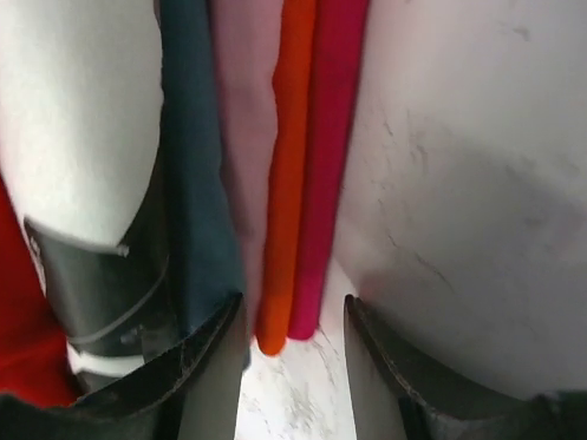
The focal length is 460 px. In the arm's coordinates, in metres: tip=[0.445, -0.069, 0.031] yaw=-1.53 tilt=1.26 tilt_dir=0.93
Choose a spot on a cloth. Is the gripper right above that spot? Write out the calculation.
Cloth: pixel (299, 5)
Where the gripper would land: (295, 306)
Gap right in the image ≈ 0.023 m
Gap up in the image ≈ 0.083 m
Image right, in the arm's axes = (cos(yaw), sin(yaw)) = (cos(-1.53), sin(-1.53)) = (0.041, -0.999)
Image up, in the arm's axes = (-sin(yaw), cos(yaw)) = (0.999, 0.041)
Move = gap right × image right + gap up × image up = 0.023 × (0.041, -0.999) + 0.083 × (0.999, 0.041) = (0.084, -0.020) m
New position = tip + move = (0.445, -0.069) + (0.084, -0.020) = (0.529, -0.089) m
Distance to move = √(0.084² + (-0.020)²) = 0.086 m
Lined up (within 0.02 m)? 0.086 ≥ 0.02, so no
